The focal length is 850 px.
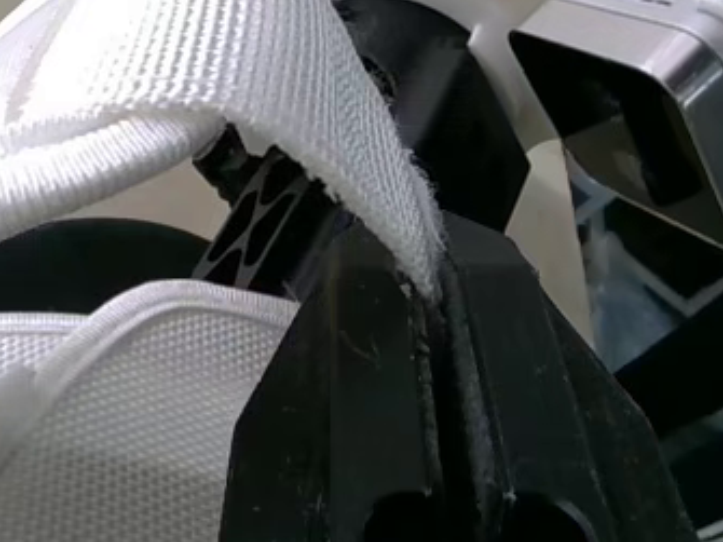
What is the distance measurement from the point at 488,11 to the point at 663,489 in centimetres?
11.4

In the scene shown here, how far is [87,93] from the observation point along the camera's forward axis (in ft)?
0.206

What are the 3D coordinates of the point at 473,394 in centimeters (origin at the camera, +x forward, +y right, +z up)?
(6.6, 0.8, -0.9)

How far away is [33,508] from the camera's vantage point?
91 millimetres

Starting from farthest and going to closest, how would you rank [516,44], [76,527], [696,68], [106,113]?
[516,44] → [696,68] → [76,527] → [106,113]

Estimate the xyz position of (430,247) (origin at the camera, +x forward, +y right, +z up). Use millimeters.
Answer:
(80, 6, 2)

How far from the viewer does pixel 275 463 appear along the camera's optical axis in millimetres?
64

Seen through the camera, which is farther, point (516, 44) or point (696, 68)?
point (516, 44)

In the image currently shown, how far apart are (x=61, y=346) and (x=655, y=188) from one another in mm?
99

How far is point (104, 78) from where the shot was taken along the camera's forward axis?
6.3 cm

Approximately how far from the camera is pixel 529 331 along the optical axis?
71 mm

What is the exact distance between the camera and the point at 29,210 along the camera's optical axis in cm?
6.1

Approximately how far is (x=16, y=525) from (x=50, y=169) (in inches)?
1.78

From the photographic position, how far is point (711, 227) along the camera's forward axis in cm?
13.9

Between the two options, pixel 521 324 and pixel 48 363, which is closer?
pixel 521 324

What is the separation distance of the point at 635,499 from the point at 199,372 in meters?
0.065

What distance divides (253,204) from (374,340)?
0.091 m

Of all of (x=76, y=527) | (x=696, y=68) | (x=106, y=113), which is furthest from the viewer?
(x=696, y=68)

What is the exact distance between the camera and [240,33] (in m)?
0.068

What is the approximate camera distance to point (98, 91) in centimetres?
6.3

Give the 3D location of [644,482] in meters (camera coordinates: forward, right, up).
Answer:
(0.064, 0.020, -0.015)

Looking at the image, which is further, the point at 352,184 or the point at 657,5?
the point at 657,5
